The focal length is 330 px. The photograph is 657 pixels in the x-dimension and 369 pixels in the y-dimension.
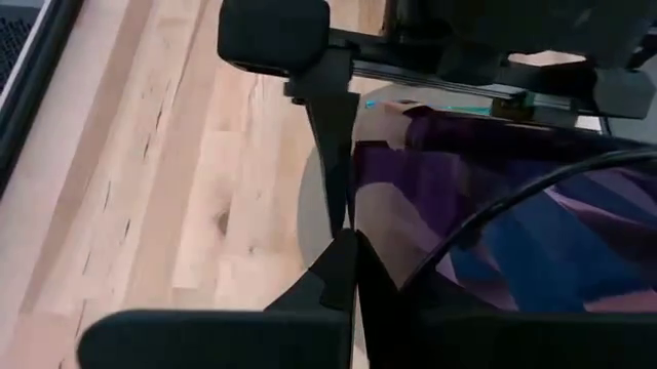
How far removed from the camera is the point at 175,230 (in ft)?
1.161

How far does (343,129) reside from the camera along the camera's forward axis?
0.470ft

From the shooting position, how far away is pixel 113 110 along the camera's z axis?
15.24 inches

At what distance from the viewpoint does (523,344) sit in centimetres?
3.5

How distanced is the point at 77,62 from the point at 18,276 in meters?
0.253

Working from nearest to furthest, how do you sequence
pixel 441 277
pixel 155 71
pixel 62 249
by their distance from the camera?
pixel 441 277, pixel 62 249, pixel 155 71

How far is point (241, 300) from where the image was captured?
34.1cm

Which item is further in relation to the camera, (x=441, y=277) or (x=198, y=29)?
(x=198, y=29)

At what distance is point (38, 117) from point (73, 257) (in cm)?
17.2

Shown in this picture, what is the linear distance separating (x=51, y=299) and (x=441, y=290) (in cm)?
39.5

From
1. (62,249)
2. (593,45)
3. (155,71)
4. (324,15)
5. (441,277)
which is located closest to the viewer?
(441,277)

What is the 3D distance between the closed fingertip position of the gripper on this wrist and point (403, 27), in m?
0.089

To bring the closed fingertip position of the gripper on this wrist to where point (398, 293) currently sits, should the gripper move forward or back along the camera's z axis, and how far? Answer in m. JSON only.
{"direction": "back", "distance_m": 0.042}

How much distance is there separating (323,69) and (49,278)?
1.187ft

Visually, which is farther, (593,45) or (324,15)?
(324,15)

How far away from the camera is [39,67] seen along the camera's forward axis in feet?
1.246

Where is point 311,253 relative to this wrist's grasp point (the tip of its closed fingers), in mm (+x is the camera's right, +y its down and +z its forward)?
(-32, 53, 257)

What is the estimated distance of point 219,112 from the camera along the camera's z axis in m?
0.405

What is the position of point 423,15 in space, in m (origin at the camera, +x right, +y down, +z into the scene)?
(0.034, -0.065, 0.123)

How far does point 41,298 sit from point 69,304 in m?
0.026

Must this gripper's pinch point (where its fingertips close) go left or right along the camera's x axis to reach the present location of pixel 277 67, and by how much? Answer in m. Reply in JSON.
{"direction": "left", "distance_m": 0.030}

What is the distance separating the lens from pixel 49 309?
314mm

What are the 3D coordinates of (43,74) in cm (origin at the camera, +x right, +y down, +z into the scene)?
(-33.6, -13.3, 38.4)

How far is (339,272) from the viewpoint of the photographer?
73mm

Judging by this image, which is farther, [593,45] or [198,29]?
[198,29]

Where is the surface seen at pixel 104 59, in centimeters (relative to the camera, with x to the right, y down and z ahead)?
(-28.1, -15.9, 40.6)

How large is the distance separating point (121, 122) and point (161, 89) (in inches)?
2.40
